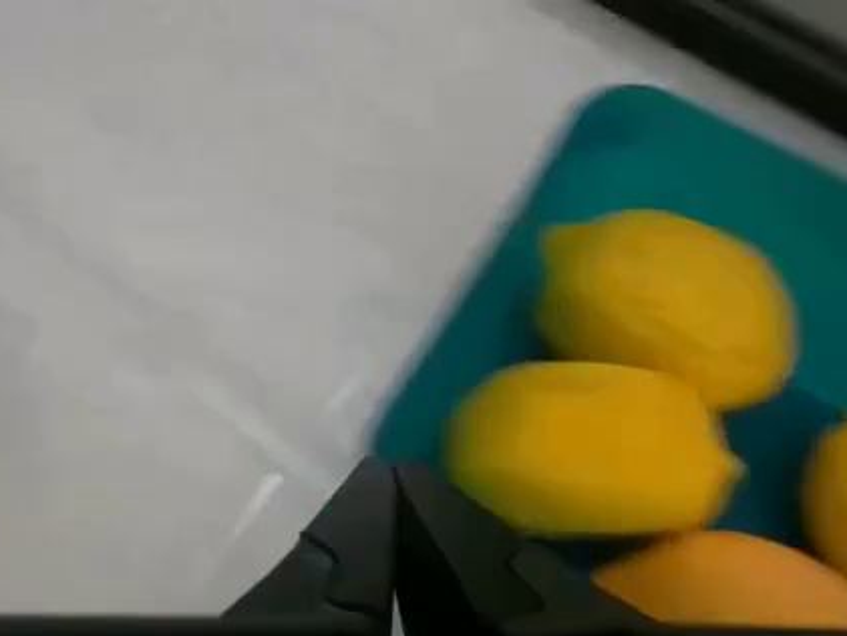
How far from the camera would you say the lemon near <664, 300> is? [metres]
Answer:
About 0.152 m
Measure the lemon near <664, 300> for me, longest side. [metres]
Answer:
About 0.063 m
